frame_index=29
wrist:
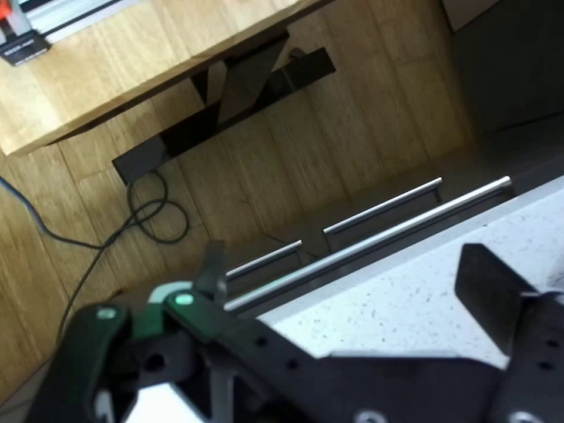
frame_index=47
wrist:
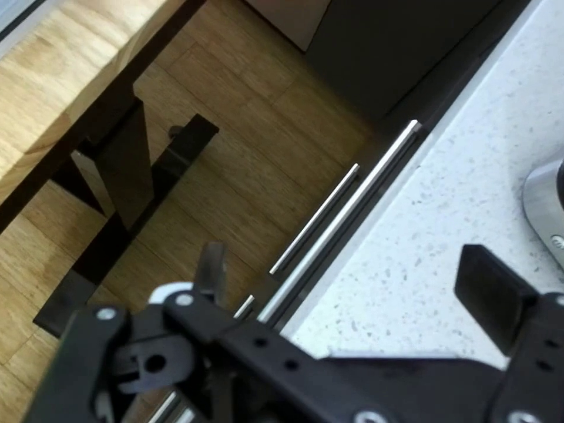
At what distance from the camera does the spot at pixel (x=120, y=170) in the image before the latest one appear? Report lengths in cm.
108.2 centimeters

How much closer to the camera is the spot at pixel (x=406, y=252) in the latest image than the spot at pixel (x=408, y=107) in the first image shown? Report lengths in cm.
101.5 centimeters

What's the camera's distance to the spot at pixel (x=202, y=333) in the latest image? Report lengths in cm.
9.7 centimeters

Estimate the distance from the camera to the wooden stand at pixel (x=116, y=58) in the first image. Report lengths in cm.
39.6 centimeters

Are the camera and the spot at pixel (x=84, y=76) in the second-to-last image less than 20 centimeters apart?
No

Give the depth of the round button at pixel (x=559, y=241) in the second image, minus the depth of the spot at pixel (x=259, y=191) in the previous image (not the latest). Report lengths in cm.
-95.2 centimeters

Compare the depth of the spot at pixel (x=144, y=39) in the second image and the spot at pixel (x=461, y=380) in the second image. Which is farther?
The spot at pixel (x=144, y=39) in the second image

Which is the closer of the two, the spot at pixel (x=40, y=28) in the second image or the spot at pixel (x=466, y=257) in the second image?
The spot at pixel (x=466, y=257) in the second image

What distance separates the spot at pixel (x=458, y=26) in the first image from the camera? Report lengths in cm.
119.4 centimeters

